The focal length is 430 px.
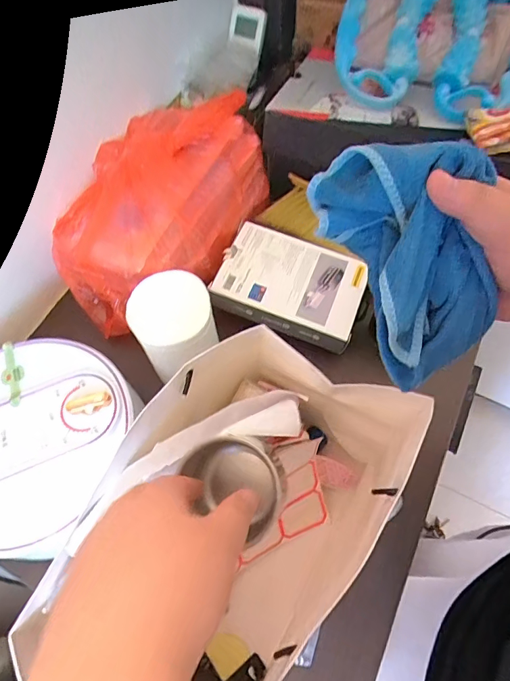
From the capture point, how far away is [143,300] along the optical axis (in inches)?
16.70

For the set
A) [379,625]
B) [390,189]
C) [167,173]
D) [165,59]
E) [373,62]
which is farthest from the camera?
[165,59]

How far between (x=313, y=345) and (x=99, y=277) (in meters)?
0.26

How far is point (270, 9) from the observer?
636 mm

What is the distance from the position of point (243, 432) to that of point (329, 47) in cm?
54.1

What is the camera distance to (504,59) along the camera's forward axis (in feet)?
1.78

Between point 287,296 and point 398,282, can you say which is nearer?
point 398,282

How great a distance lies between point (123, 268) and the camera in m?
0.46

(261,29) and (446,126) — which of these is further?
(261,29)

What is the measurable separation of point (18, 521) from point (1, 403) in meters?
0.11

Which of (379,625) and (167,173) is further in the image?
(167,173)

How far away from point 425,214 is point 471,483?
3.997 ft

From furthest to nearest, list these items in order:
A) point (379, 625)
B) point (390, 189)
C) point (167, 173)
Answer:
point (167, 173)
point (379, 625)
point (390, 189)

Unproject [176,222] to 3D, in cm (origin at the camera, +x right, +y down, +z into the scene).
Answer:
(-8.8, -13.2, 48.2)

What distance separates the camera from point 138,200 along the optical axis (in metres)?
0.48

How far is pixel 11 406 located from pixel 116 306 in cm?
15.7

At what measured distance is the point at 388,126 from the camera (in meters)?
0.51

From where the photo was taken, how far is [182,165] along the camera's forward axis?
0.48m

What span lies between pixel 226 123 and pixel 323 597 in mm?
546

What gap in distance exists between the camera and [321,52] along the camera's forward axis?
59.8 cm

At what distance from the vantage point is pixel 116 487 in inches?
11.36

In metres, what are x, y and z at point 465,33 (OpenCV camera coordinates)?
(0.242, -0.354, 0.498)

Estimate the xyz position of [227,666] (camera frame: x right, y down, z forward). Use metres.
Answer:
(-0.024, 0.290, 0.384)
